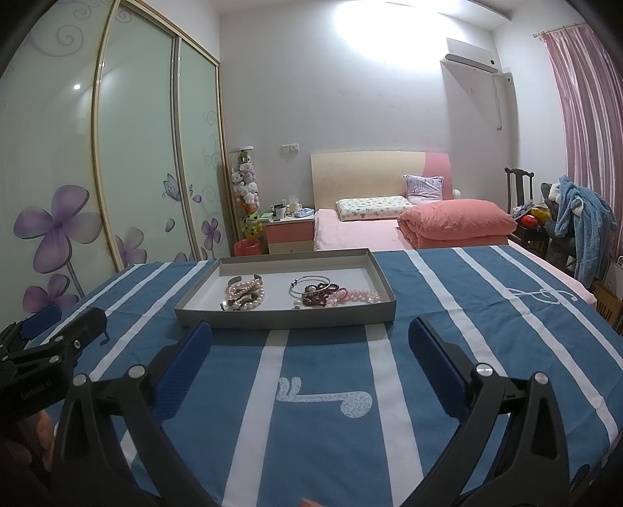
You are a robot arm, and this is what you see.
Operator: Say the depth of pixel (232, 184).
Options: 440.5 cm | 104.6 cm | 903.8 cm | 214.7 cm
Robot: 214.7 cm
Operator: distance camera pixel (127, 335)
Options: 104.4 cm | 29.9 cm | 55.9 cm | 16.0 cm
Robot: 29.9 cm
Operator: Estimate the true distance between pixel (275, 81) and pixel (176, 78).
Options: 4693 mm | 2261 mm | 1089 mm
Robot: 1089 mm
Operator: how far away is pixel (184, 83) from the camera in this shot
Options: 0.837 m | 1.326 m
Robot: 1.326 m
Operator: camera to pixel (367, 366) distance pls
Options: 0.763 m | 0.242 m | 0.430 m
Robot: 0.242 m
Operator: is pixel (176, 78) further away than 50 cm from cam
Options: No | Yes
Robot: Yes
